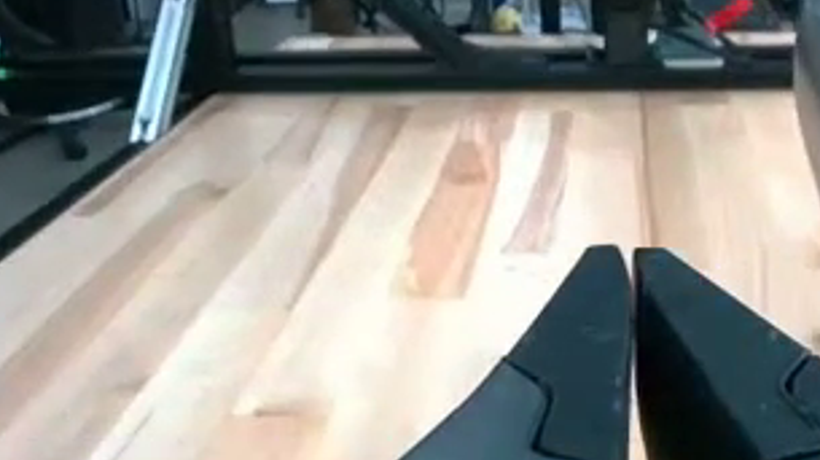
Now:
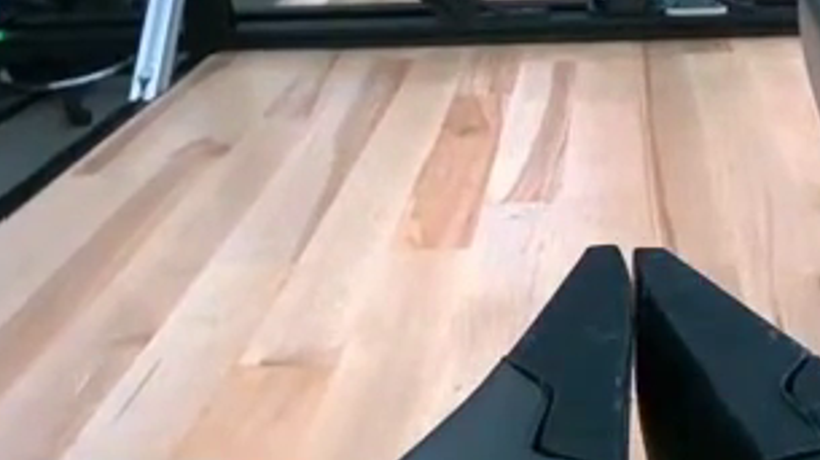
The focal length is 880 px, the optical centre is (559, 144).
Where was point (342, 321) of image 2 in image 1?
[338, 370]
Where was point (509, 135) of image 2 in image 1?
[507, 184]
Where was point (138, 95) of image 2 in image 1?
[139, 136]
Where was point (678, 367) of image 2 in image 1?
on the gripper
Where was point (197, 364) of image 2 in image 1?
[192, 412]
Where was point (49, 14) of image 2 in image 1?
[52, 52]
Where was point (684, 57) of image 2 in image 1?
[680, 109]
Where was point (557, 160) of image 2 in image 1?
[554, 209]
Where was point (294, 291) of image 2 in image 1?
[290, 339]
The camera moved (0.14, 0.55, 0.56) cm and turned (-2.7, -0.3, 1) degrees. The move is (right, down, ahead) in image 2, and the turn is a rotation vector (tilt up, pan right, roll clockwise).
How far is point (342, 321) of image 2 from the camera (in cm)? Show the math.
In image 1: (338, 370)
Lens distortion: small
Without the rotation = (338, 370) rotated by (2.7, 0.3, -1) degrees = (349, 330)
Parallax in y = 330 - 321 = 9 px, too small to triangulate
Depth by eye ~ 39.4 cm
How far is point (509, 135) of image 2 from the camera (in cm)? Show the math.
In image 1: (507, 184)
Lens distortion: small
Without the rotation = (507, 184) rotated by (2.7, 0.3, -1) degrees = (512, 143)
Parallax in y = 143 - 135 = 8 px, too small to triangulate
Depth by eye ~ 57.1 cm
